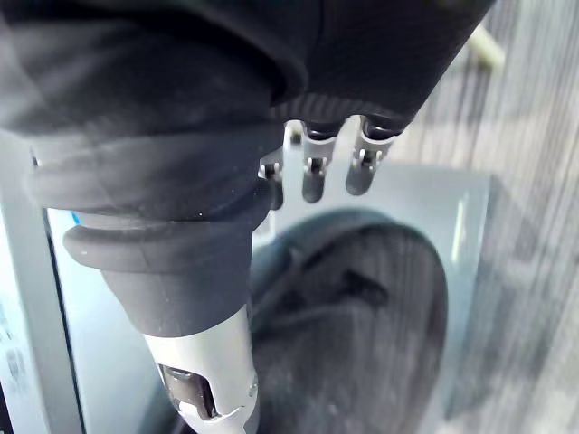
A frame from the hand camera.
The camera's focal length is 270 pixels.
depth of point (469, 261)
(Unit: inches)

19.5

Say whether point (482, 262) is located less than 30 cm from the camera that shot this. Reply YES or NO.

NO

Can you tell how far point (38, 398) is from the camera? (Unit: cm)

16.2

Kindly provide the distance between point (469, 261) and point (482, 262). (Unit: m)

0.066

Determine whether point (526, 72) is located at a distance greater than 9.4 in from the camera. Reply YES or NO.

YES

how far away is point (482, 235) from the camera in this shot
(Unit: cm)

52.5

